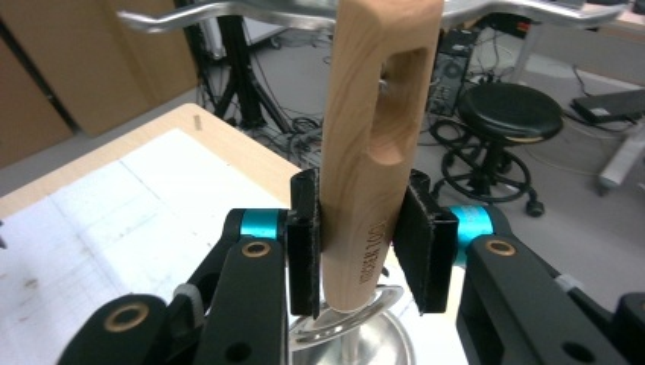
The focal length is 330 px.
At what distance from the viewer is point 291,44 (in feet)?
8.294

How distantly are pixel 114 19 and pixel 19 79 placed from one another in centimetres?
51.0

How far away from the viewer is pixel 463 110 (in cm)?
110.8

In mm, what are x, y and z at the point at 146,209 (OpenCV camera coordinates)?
(-298, 46, 559)

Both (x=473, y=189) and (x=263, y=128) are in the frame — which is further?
(x=263, y=128)

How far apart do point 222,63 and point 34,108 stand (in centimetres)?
96.1

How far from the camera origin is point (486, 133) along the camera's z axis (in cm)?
103.8

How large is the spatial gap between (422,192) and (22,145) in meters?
2.175

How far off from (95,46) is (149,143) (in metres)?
1.308

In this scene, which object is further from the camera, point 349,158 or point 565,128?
point 565,128

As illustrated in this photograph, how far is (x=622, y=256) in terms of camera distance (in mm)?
1191

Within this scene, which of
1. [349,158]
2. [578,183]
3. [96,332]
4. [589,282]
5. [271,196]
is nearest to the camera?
[96,332]

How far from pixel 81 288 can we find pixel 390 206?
21.10 inches

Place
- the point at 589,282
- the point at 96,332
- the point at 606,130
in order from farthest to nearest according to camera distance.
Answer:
1. the point at 606,130
2. the point at 589,282
3. the point at 96,332

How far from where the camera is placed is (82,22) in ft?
4.958

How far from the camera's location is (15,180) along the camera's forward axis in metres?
1.588

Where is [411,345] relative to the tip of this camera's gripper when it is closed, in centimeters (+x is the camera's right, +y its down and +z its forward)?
(9.6, 18.6, 27.4)

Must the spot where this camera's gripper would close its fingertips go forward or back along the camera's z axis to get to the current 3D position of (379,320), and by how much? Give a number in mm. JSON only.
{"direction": "forward", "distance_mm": 295}

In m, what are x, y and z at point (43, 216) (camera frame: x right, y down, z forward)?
(-0.474, 0.059, 0.557)

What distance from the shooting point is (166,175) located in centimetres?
61.4

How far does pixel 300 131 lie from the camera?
1701 millimetres

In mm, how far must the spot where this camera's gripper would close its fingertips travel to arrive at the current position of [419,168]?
1508

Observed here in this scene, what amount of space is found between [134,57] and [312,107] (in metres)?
0.988

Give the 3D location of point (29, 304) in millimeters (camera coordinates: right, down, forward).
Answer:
(-399, 168, 449)

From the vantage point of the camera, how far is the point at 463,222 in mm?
81

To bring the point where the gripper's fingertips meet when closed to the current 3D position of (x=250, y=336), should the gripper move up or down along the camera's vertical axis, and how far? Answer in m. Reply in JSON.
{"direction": "down", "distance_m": 0.016}

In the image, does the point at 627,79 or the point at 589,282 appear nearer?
the point at 589,282
